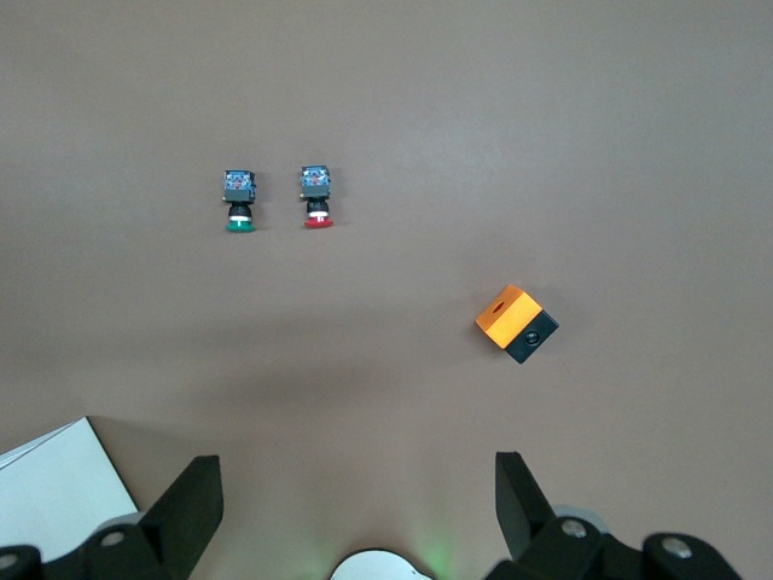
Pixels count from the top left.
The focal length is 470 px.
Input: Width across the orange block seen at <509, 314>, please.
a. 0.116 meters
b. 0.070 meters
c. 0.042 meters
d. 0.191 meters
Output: b
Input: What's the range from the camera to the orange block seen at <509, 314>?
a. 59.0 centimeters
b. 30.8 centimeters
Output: a
